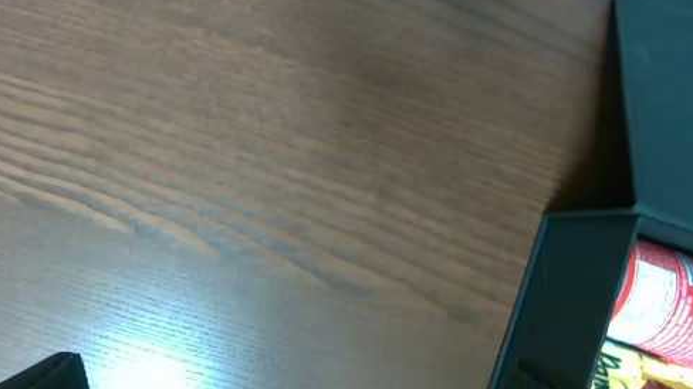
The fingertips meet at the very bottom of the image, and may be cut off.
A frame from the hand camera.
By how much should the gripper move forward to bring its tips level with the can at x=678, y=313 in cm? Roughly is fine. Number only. 13
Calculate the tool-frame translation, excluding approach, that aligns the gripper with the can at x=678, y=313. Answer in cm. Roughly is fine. right: 21, down: 8
